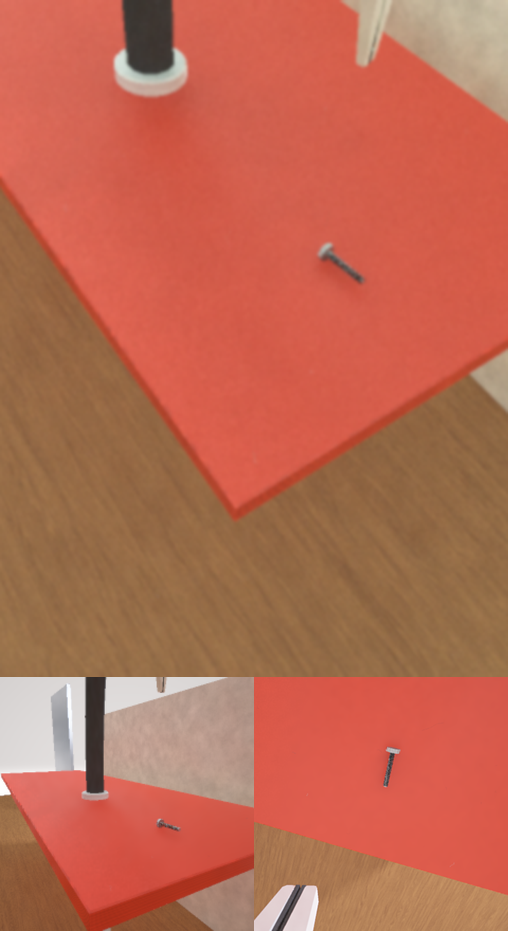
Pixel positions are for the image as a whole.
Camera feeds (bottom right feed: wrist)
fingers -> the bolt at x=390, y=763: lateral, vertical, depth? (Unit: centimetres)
right by 3.9, up by 0.3 and forward by 24.2
